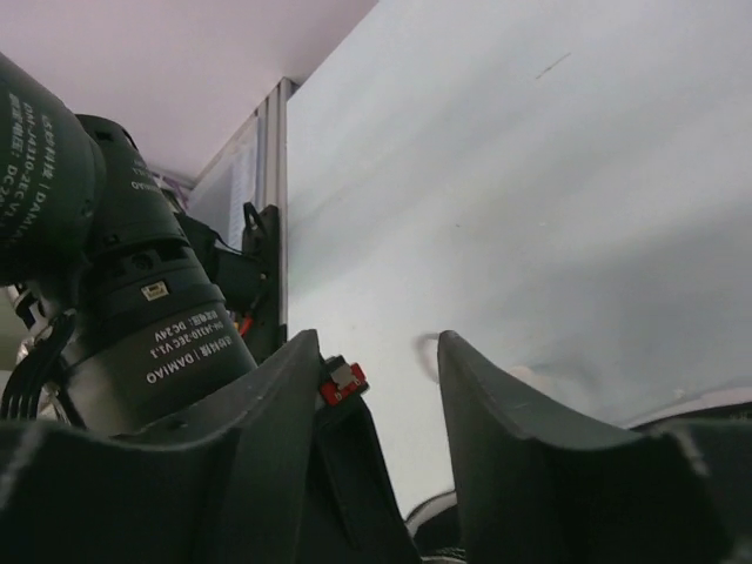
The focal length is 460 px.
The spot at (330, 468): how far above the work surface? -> 5.3 inches
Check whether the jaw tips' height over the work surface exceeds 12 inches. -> No
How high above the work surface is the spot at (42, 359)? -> 8.8 inches
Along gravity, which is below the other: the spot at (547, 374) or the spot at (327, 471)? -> The spot at (547, 374)
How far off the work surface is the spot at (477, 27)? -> 0.0 inches
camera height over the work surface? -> 9.6 inches
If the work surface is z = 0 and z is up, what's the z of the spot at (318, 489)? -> 5.3 inches
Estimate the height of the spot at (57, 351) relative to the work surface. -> 8.7 inches
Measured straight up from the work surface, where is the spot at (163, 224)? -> 8.0 inches
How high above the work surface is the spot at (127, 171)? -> 8.5 inches
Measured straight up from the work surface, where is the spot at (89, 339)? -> 8.5 inches
